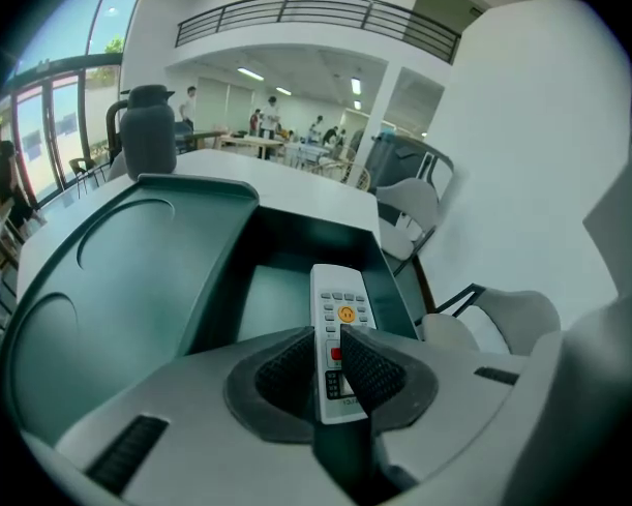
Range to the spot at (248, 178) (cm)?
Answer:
36.2 cm
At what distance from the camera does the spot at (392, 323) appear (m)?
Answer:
0.119 m
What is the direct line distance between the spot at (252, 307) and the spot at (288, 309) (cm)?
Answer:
3.2 cm
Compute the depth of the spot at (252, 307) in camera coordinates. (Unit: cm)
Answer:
13.3 cm
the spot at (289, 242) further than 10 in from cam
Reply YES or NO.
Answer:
NO
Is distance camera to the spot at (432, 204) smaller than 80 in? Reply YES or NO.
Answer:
YES
